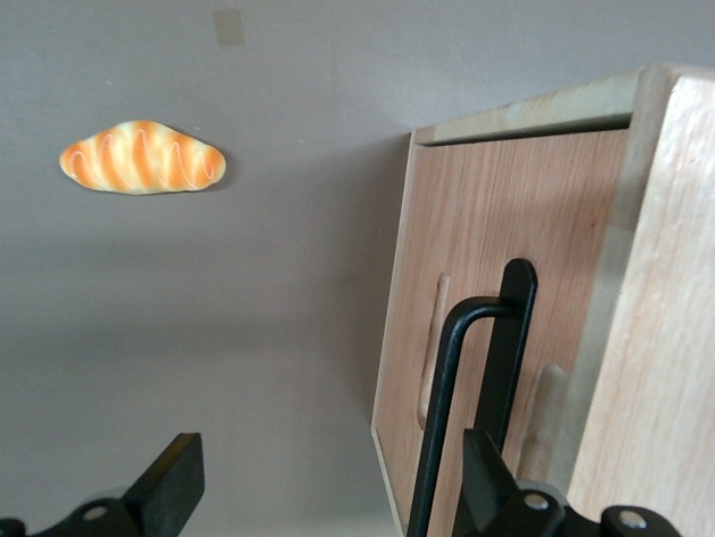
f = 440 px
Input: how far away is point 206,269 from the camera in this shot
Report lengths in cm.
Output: 44.7 cm
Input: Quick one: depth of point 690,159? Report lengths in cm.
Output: 13.4 cm
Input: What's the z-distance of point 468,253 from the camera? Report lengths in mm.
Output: 283 mm
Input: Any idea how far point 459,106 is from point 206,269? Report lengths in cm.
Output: 30.2 cm
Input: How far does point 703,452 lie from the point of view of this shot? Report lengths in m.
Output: 0.164 m
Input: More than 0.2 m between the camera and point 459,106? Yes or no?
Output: yes
